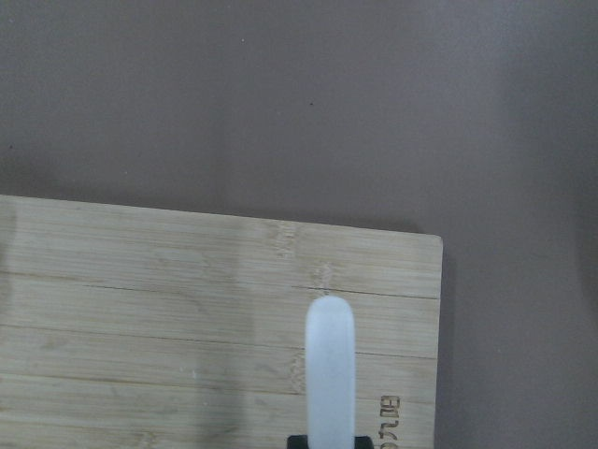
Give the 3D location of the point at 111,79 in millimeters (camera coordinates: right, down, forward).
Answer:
(-105, -82, 242)

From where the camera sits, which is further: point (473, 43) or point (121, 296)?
point (473, 43)

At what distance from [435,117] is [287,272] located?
0.417 ft

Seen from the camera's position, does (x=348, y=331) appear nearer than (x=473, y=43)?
Yes

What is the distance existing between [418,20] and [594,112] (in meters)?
0.122

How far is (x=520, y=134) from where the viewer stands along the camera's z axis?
258 millimetres

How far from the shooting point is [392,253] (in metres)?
0.230

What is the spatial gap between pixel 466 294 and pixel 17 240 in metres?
0.239

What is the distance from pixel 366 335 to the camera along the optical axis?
0.224 meters

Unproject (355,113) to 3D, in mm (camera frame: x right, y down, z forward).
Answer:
(32, -66, 252)

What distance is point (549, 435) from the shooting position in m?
0.243

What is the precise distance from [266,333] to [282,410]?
0.039 metres

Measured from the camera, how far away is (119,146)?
0.785 ft

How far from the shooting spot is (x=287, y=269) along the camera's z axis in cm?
22.4

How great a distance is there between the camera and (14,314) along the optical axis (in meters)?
0.212

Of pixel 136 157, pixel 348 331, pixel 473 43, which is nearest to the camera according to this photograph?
pixel 348 331

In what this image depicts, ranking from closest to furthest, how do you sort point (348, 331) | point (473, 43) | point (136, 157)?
point (348, 331) → point (136, 157) → point (473, 43)

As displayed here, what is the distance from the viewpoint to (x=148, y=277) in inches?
8.61

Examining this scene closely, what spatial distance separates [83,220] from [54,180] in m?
0.036

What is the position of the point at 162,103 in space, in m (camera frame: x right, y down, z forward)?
(-0.077, -0.069, 0.243)

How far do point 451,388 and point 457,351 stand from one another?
0.81 inches

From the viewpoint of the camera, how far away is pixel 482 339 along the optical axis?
245 mm

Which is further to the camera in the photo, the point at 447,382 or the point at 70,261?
the point at 447,382
